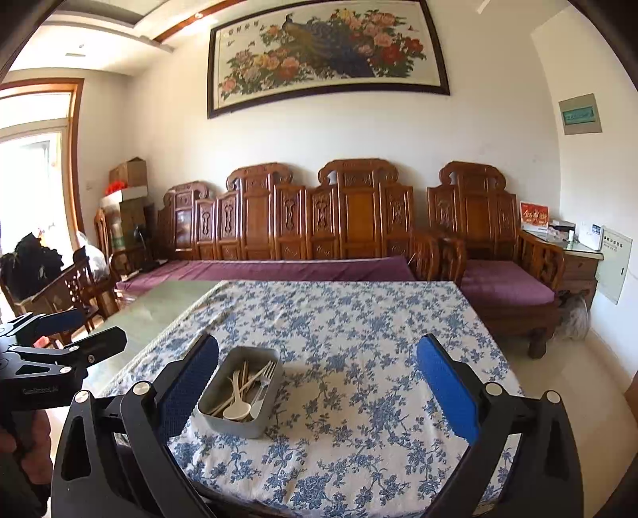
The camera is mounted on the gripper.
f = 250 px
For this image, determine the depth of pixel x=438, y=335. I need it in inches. 23.0 in
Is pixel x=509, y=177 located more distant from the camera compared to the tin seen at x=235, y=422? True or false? true
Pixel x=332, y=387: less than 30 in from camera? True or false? true
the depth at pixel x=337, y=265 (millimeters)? 1462 mm
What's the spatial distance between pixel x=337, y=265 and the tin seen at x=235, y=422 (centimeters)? 119.3 cm
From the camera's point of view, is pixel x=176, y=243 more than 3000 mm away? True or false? false
